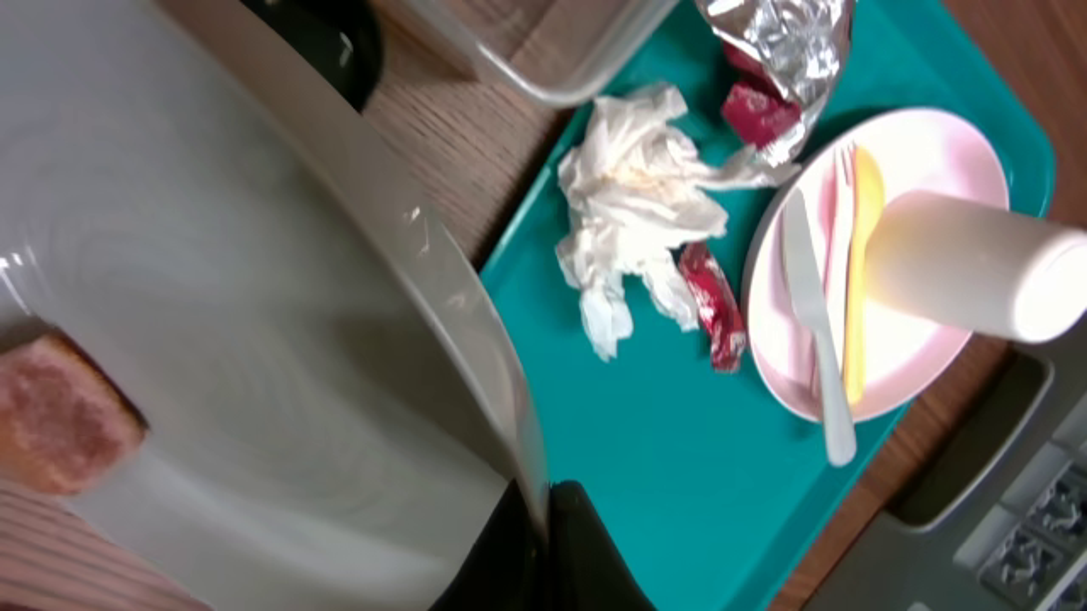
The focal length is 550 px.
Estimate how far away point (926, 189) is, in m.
0.321
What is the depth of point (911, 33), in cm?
29.2
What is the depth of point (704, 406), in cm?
33.1
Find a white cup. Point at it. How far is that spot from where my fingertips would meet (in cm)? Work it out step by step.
Where the fingertips would meet: pixel (539, 501), depth: about 9.5 cm
White cup: pixel (975, 265), depth: about 27.6 cm
Forward = object depth - fingertip depth = 27.6 - 9.5 = 18.1 cm
Right of the fingertips: about 21.9 cm
Down from the fingertips: about -5.4 cm
Distance = sqrt(forward^2 + right^2 + down^2) = sqrt(18.1^2 + 21.9^2 + (-5.4)^2) = 28.9 cm
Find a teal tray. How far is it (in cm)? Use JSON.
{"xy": [700, 467], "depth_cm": 34.7}
